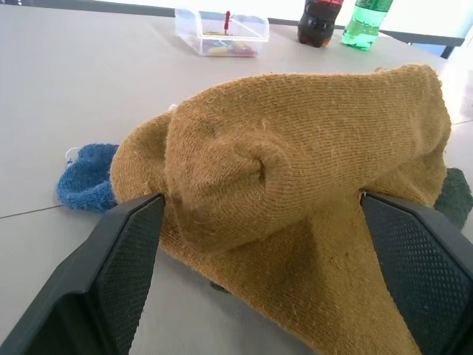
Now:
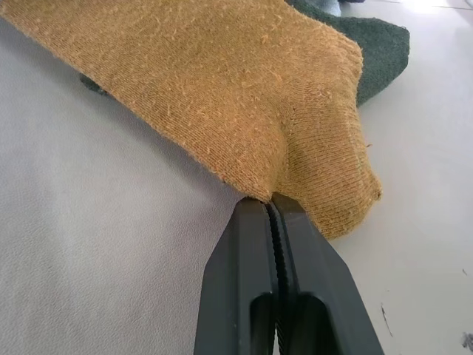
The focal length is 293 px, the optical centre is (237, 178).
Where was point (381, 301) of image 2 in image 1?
out of view
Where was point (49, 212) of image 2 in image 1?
out of view
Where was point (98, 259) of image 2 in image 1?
out of view
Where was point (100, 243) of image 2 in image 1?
out of view
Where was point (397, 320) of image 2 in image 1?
out of view
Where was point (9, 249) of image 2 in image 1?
out of view
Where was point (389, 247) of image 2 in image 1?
out of view
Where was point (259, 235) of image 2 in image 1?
on the gripper
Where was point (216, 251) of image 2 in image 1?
on the gripper
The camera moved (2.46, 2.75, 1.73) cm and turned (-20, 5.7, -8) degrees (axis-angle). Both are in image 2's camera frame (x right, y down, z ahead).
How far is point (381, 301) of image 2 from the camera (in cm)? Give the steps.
In image 1: out of view, so can't triangulate
Depth by eye ≈ 10.6 cm
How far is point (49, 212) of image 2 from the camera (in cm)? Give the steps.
In image 1: out of view, so can't triangulate
Depth by eye ≈ 8.8 cm
